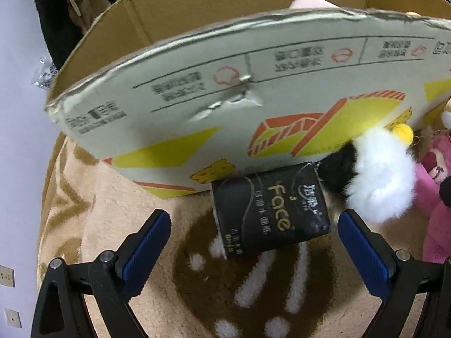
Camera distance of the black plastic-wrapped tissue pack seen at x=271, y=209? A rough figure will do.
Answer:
112 mm
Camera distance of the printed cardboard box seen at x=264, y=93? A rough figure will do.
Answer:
70 mm
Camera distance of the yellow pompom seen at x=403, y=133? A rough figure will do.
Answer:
107 mm
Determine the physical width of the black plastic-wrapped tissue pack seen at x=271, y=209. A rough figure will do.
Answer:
44 mm
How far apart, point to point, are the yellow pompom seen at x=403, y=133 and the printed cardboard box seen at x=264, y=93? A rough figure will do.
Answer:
97 mm
